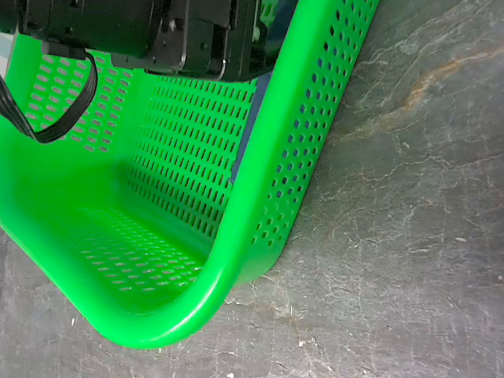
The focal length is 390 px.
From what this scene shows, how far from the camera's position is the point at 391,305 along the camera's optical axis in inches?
7.98

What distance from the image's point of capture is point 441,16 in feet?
0.74

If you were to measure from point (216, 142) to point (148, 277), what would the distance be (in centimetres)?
11.2

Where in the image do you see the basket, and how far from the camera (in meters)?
[171,318], 0.170 meters

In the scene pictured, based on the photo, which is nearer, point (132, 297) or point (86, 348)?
point (132, 297)

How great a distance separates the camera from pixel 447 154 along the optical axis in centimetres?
20.6

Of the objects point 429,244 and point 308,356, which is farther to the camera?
point 308,356

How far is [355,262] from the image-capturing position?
0.22 metres

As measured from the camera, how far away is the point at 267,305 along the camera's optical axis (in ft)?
0.80

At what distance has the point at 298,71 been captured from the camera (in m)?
0.17

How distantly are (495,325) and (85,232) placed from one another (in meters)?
0.25

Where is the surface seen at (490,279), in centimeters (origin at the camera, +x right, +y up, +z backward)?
(11.2, -4.1, -18.1)

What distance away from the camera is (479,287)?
0.600 ft

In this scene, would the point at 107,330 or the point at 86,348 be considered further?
the point at 86,348

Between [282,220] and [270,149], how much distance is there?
0.07 meters

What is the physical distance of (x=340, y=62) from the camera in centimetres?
22.0

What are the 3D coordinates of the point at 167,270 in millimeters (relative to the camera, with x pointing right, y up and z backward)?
(-55, -50, -249)
